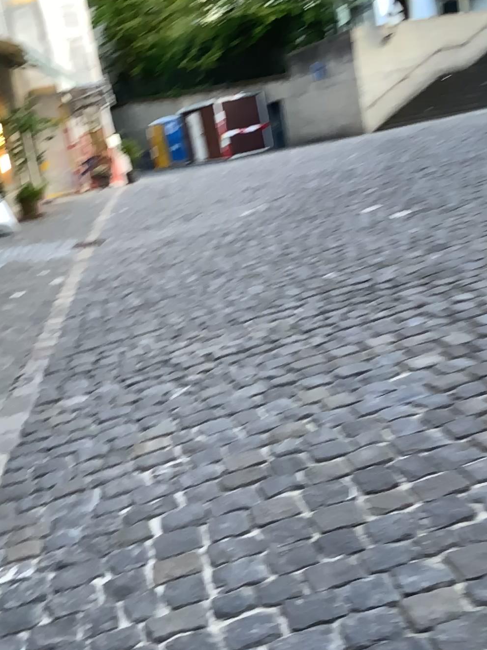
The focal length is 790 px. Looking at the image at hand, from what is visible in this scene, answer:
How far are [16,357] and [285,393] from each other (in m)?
2.04

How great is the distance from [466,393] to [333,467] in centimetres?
63

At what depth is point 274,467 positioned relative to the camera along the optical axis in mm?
2700

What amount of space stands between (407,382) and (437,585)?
4.03 feet

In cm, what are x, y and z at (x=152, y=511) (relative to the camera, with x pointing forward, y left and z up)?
(259, 30, -61)

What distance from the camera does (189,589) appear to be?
7.08 feet

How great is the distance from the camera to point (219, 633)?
6.45 feet

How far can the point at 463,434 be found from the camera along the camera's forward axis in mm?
2649

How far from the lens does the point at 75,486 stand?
9.49 ft

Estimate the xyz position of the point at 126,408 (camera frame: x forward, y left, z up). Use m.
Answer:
(3.51, 0.52, -0.37)

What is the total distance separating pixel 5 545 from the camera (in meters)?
2.59

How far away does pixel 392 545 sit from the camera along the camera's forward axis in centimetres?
216

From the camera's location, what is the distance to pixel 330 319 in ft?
13.4

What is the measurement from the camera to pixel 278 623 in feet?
6.44

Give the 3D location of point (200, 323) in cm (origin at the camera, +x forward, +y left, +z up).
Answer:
(455, 25, 1)
